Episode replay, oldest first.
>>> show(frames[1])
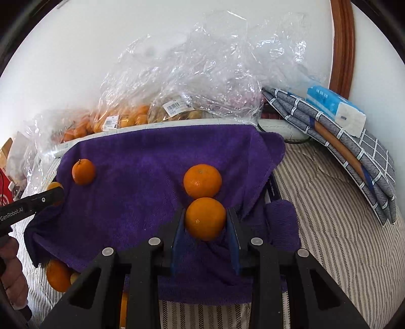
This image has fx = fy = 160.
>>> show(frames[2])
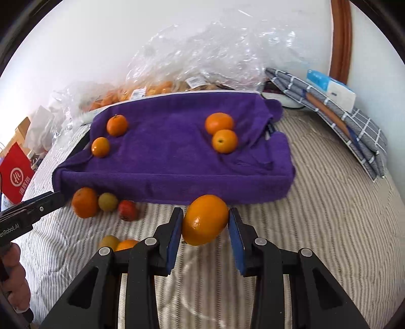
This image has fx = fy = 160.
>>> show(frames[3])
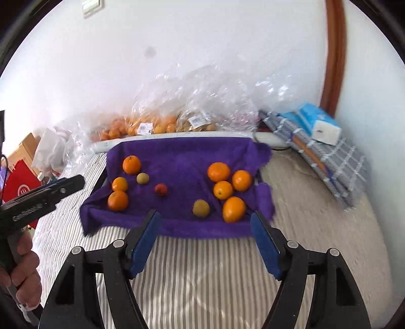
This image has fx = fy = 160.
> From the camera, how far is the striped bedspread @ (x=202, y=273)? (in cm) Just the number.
18.7
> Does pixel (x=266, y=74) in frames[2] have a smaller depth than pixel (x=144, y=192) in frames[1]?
No
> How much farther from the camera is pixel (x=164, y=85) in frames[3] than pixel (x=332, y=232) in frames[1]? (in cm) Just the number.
27.5
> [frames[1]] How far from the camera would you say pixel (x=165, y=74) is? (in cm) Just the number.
27.8
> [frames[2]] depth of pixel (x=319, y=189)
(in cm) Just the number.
15.5
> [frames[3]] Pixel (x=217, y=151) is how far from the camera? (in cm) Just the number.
34.2
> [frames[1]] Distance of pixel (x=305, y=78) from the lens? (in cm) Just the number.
14.6
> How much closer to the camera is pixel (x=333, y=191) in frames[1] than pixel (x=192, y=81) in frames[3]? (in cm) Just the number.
22.9
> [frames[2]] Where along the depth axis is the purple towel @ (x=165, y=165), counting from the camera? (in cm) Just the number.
19.7
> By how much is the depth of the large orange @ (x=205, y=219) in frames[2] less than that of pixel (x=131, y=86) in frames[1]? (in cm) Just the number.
19.6
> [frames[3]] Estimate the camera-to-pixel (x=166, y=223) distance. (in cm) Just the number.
20.9
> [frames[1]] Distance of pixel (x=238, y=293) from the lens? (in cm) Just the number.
8.0
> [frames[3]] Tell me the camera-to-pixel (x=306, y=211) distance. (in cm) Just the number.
23.6
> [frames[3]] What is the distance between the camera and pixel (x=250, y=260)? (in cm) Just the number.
19.3
